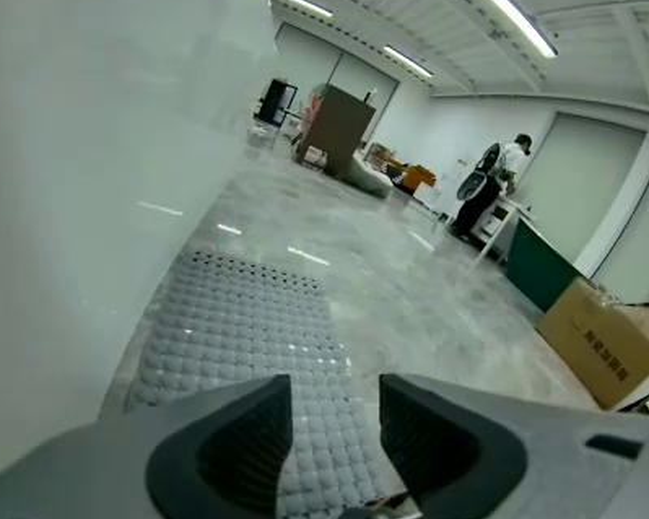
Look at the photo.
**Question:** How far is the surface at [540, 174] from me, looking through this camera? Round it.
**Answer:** approximately 3.0 m

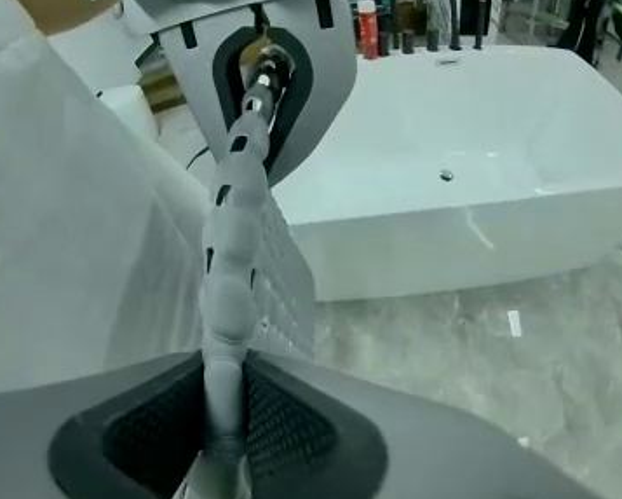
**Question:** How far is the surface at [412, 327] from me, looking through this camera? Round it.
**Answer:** approximately 1.1 m

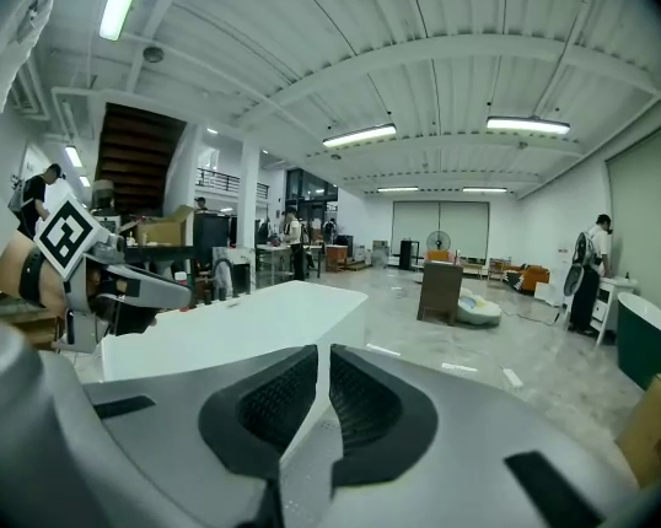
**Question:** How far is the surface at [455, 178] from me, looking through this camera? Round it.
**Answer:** approximately 4.3 m

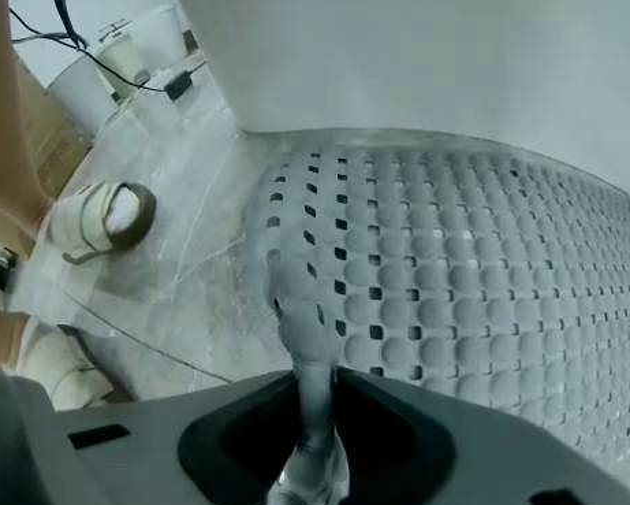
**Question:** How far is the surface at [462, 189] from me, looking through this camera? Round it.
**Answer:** approximately 0.2 m

